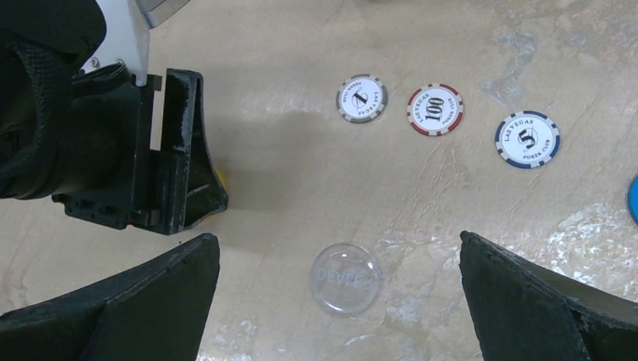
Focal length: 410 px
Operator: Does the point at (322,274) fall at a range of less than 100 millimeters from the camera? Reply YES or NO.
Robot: NO
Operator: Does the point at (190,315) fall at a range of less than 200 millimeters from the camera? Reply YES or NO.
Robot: YES
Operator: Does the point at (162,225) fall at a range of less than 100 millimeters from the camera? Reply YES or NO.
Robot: NO
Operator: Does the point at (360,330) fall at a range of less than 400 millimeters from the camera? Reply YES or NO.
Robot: YES
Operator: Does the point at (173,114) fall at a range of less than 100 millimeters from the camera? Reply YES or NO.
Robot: NO
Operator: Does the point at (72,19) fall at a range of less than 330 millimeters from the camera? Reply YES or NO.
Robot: YES
